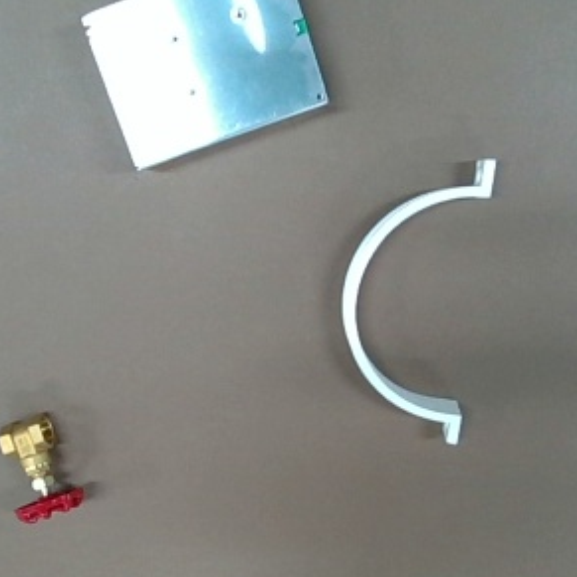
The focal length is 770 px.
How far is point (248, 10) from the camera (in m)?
0.470
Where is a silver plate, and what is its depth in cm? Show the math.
Location: (207, 56)
Endpoints: (108, 91), (307, 22)
Span in the image = sqrt((307 - 108)**2 + (91 - 22)**2) = 211 px
Physical span ~ 13.1 cm
Depth = focal length * physical span / span in the image = 770 * 13.1 / 211 = 47.8 cm
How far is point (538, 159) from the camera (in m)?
0.524
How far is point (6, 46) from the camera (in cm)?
51.3
